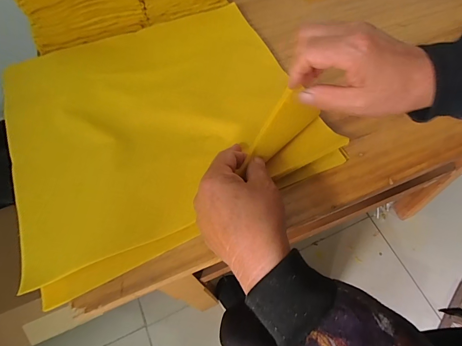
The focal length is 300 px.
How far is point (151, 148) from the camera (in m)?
0.308
